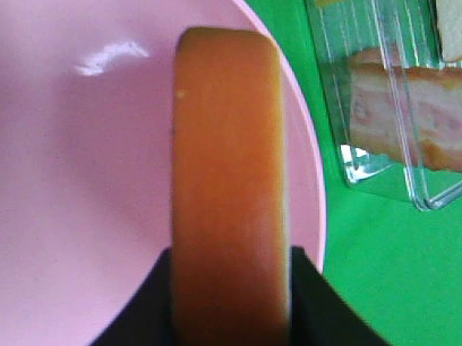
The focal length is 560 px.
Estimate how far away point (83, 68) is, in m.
0.19
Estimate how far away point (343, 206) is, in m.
0.28
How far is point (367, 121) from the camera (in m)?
0.26
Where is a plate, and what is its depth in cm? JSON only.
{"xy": [28, 17], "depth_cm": 18.0}
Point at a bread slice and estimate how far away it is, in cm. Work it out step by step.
Position in the image: (229, 252)
Opposite edges: (172, 231), (285, 231)
Apparent size = 285 - 172 = 113 px
Physical size: about 1.8 cm
Depth = focal length * physical size / apparent size = 560 * 1.8 / 113 = 8.9 cm
